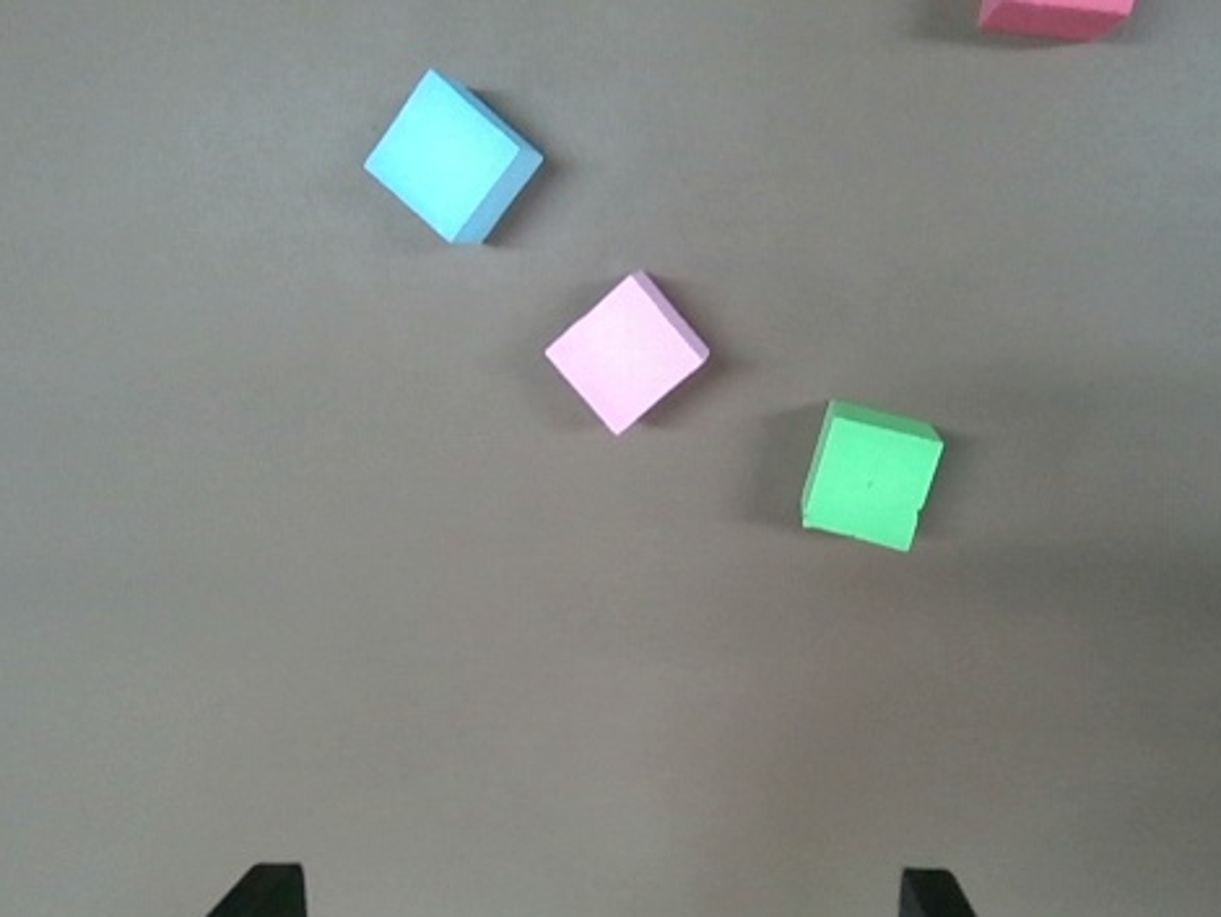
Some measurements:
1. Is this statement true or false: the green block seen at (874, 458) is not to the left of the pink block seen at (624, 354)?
true
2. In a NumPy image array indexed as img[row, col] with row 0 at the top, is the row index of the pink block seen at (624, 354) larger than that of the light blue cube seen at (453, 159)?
yes
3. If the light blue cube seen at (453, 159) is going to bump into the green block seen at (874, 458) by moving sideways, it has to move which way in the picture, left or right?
right
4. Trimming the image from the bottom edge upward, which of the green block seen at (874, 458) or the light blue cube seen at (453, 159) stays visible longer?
the light blue cube
